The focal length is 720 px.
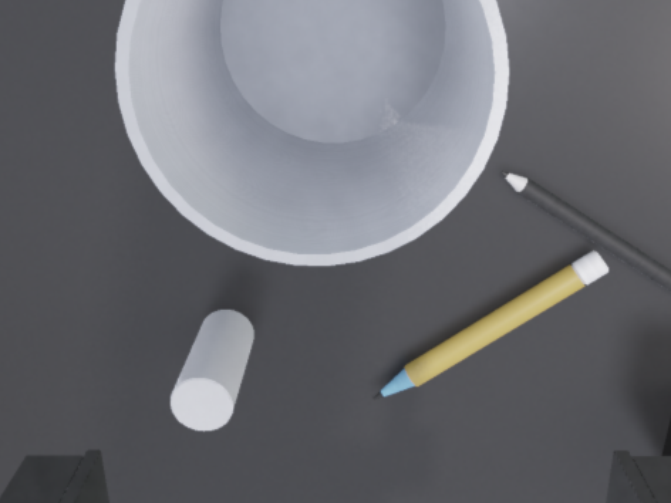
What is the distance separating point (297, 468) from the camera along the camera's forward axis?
34.2 cm

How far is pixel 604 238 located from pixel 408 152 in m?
0.104

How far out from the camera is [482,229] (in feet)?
0.953

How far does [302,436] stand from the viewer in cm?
33.5

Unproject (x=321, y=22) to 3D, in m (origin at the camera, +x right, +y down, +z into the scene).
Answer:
(-0.005, -0.084, 0.257)

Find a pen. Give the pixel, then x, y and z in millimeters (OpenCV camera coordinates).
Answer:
(498, 323), at (67, 29, 296)

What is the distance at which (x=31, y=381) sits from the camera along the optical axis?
1.080ft

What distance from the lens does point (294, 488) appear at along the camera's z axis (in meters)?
0.347

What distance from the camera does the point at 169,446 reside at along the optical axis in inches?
13.40

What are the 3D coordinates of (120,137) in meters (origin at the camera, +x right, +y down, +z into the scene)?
(-0.085, -0.045, 0.281)

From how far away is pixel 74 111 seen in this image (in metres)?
0.278

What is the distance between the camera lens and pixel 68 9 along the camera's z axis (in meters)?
0.263

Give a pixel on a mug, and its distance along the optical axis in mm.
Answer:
(312, 67), 263 mm

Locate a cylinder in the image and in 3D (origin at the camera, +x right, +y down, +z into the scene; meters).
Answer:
(213, 371), at (-0.045, 0.044, 0.267)
